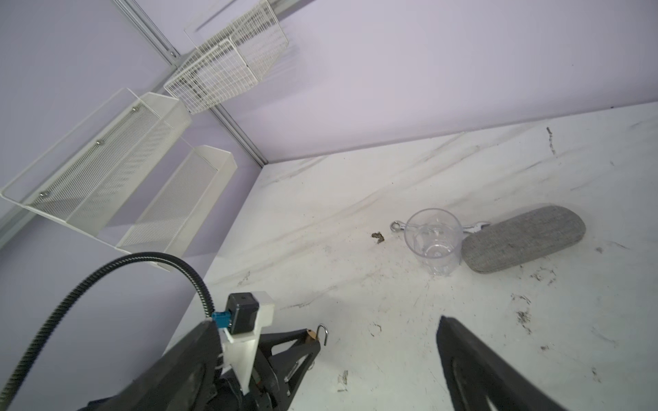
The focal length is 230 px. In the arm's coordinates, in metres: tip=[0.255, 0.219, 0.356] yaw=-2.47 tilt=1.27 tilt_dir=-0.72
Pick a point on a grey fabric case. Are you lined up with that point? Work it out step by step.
Grey fabric case: pixel (538, 233)
Where the gripper would land if it went straight down: (446, 399)
Gap right in the picture ≈ 0.191 m
Gap up in the picture ≈ 0.168 m
Picture right, in the arm's axes = (cos(yaw), sin(yaw)) = (cos(-2.47), sin(-2.47)) = (-0.783, -0.622)
Picture up, in the arm's axes = (-sin(yaw), cos(yaw)) = (0.622, -0.783)
Move = gap right × picture right + gap up × picture up = 0.191 × (-0.783, -0.622) + 0.168 × (0.622, -0.783) = (-0.045, -0.250) m
Target = tip + move = (0.255, 0.219) + (-0.045, -0.250) = (0.210, -0.031) m
Distance to move = √((-0.045)² + (-0.250)²) = 0.254 m
Lined up (within 0.02 m)? 0.254 ≥ 0.02, so no
